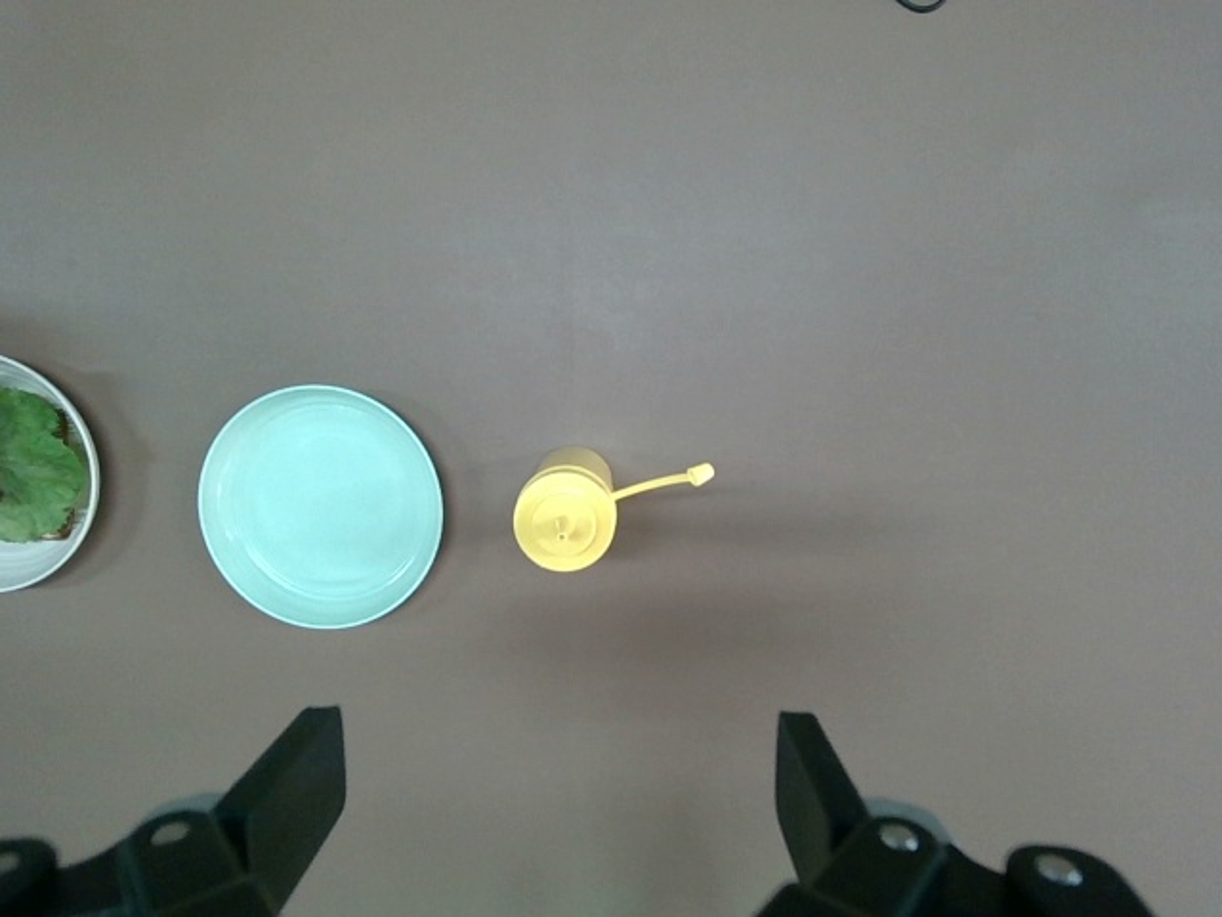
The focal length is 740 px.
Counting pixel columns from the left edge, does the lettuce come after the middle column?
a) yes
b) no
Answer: b)
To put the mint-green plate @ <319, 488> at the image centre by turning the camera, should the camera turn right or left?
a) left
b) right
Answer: a)
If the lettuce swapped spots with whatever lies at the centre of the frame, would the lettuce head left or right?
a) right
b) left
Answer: a)
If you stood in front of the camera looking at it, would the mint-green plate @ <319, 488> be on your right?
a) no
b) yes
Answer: b)
